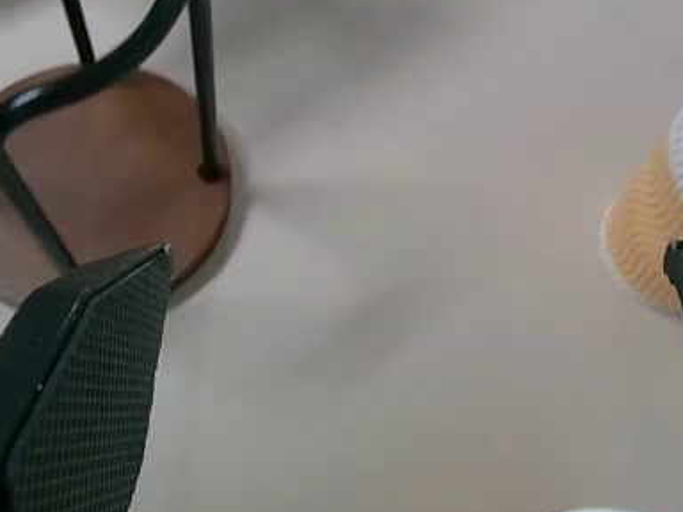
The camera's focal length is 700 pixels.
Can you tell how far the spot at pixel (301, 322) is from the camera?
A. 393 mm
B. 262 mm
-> B
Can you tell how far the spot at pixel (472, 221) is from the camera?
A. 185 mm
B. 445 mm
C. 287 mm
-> C
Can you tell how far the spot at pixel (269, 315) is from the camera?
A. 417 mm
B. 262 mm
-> B
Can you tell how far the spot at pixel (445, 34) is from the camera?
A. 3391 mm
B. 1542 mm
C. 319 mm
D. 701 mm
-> C
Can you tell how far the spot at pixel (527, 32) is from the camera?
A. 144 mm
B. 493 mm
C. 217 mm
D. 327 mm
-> D
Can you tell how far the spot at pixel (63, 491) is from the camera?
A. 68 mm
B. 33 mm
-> A
